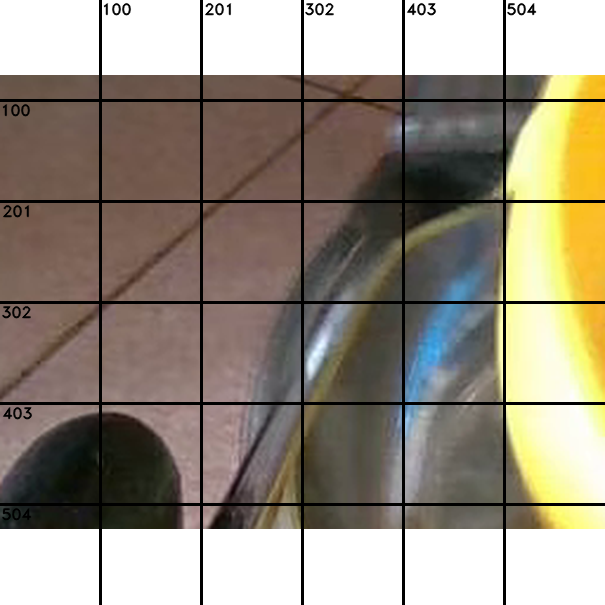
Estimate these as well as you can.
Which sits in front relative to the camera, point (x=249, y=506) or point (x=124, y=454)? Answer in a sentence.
I'd say point (x=124, y=454).
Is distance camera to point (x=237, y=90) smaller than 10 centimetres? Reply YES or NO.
NO
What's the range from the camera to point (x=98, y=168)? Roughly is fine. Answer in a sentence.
I'd say 22 centimetres.
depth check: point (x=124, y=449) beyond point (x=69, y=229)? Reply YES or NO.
NO
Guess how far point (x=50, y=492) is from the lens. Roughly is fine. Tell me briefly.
Somewhere near 8 centimetres.
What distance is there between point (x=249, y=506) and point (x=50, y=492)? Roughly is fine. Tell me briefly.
Roughly 4 centimetres.
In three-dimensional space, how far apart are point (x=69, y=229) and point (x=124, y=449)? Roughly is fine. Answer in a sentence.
It's about 12 centimetres.
